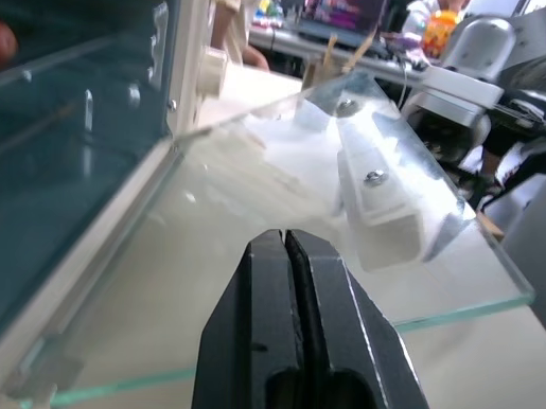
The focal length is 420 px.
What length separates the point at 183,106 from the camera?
0.342m

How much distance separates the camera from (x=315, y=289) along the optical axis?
0.067 meters

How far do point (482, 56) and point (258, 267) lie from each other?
1.053 feet

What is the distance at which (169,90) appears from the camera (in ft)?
1.087

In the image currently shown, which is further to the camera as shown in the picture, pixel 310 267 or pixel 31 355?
pixel 31 355

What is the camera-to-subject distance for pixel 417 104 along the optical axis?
32.7cm

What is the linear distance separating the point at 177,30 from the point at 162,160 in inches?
3.86

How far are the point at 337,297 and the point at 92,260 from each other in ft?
0.587

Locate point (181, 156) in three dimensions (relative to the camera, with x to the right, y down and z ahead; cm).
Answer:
(-8.0, -4.2, 36.3)

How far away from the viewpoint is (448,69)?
32.5cm

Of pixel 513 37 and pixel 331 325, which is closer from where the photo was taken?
pixel 331 325

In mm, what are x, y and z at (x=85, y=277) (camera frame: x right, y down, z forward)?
(-94, 37, 204)

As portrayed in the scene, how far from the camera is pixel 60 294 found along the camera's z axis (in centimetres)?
18.8

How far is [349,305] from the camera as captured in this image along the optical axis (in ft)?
0.219

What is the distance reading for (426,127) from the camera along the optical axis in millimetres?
327

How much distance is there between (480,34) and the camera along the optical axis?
1.143ft

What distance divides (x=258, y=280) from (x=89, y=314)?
0.156 meters

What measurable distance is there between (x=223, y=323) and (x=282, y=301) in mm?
11

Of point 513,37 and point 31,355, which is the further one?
point 513,37

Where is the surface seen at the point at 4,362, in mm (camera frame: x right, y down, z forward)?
(-97, 58, 144)

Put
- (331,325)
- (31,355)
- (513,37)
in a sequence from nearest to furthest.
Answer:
(331,325) → (31,355) → (513,37)

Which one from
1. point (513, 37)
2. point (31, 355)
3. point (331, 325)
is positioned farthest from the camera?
point (513, 37)

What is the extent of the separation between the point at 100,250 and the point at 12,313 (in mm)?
57
